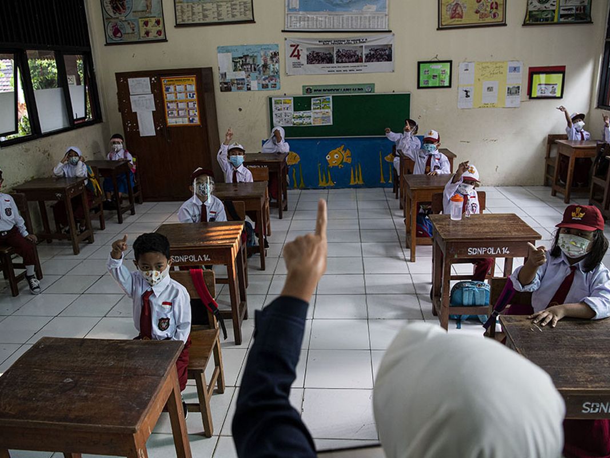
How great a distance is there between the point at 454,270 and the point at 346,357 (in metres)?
1.80

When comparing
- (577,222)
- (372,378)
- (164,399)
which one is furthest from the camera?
(372,378)

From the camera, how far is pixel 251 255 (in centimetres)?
514

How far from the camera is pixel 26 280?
15.5 feet

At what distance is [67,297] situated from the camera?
14.4ft

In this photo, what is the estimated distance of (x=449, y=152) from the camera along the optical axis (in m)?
6.92

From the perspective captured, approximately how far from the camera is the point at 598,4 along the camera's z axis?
6924mm

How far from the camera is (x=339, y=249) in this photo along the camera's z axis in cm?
523

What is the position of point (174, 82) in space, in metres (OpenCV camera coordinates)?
(-1.96, -2.20, 7.16)

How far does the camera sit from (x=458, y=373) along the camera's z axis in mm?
625

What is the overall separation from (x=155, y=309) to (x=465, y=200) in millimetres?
2725

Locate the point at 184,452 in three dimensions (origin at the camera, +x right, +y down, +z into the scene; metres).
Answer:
(-0.55, 1.02, 2.18)

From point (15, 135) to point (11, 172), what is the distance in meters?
0.53

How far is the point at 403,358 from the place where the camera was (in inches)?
28.1

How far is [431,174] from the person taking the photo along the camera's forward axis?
17.4 ft

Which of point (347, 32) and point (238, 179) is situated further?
point (347, 32)

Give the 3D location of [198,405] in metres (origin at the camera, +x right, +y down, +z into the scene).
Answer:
(-0.57, 0.94, 2.54)

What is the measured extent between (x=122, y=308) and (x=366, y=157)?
487cm

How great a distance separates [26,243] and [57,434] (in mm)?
3421

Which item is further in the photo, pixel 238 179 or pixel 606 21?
pixel 606 21

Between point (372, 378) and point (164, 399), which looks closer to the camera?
point (164, 399)

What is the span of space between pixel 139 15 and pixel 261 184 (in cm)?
428

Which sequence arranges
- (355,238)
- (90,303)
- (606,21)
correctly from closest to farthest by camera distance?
(90,303) < (355,238) < (606,21)
